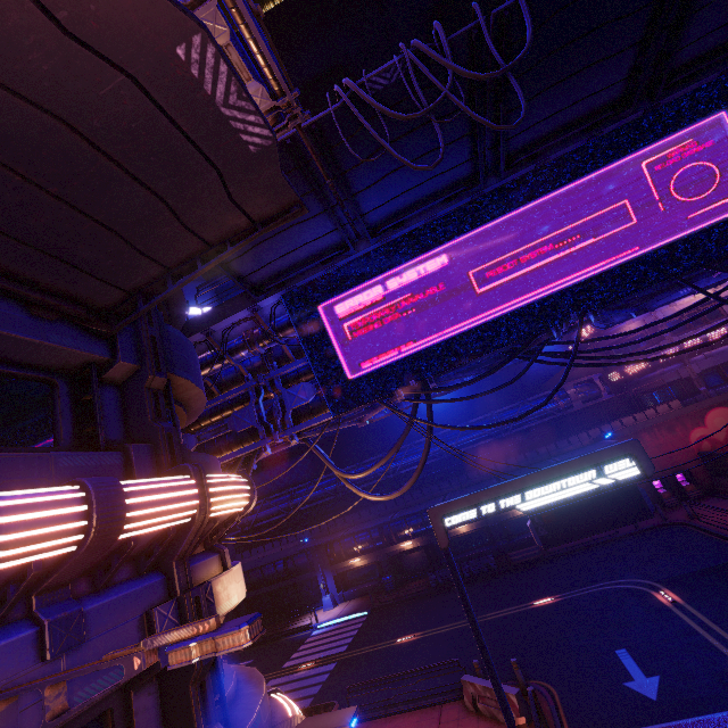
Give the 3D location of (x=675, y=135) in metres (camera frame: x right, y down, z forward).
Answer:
(8.31, -6.09, 9.72)

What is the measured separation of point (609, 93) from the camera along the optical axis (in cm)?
974

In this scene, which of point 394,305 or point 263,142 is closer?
point 263,142

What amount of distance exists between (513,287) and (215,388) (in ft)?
37.6

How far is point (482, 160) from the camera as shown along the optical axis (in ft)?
34.3

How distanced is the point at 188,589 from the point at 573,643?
1670 centimetres

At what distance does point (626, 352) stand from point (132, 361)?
1449 inches

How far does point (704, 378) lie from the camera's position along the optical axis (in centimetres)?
2858

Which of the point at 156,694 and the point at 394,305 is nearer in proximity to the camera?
the point at 156,694

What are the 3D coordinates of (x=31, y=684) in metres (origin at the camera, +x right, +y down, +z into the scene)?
(-2.89, 2.78, 3.16)

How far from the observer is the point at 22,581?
3967 mm

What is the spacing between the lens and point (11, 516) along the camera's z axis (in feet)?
11.6

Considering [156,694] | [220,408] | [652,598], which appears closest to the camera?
[156,694]

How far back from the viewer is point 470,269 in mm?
10867

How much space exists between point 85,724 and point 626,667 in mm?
16113

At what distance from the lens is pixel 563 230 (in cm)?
1035

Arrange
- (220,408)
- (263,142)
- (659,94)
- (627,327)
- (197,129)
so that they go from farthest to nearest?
1. (627,327)
2. (220,408)
3. (659,94)
4. (263,142)
5. (197,129)

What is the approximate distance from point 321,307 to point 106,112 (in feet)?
26.5

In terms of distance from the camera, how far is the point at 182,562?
5.90 meters

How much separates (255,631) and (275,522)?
3866 centimetres

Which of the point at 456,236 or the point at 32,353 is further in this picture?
the point at 456,236

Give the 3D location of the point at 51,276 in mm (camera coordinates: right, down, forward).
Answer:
(-4604, -1283, 5367)

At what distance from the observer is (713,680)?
10820 millimetres
